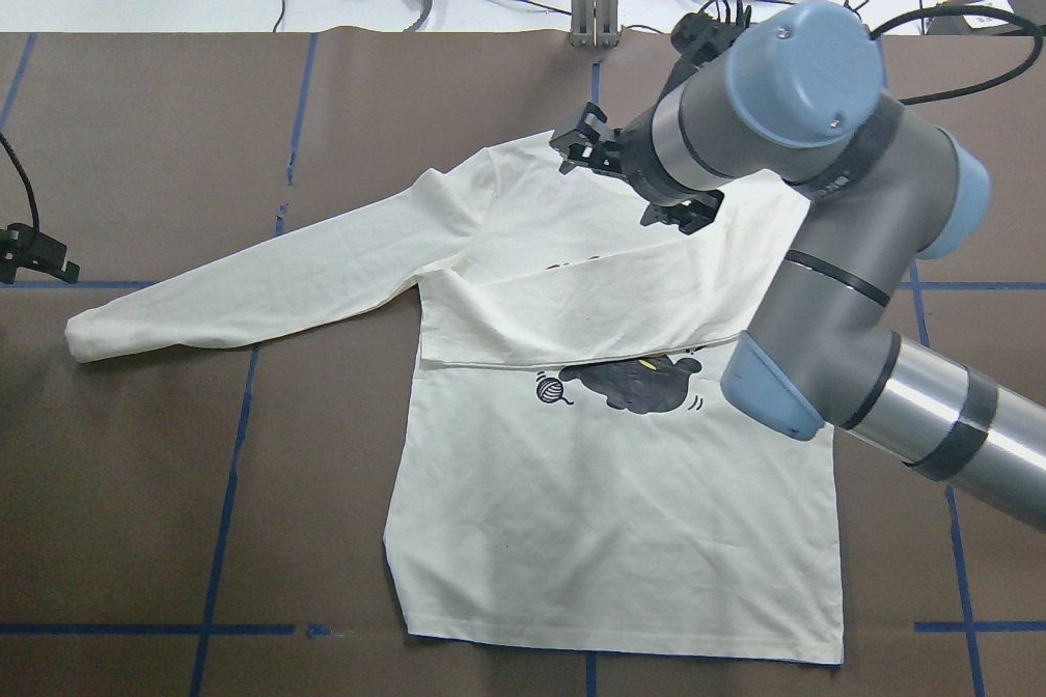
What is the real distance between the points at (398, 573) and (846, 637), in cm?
47.1
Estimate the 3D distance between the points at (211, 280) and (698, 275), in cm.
60.2
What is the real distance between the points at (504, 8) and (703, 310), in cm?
68.4
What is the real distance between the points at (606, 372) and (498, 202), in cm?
27.2
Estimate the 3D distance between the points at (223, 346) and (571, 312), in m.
0.412
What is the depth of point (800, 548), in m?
0.785
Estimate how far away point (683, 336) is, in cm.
86.3
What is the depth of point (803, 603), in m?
0.765
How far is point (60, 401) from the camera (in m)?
0.837
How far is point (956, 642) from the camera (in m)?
0.759
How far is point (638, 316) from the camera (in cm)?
88.1
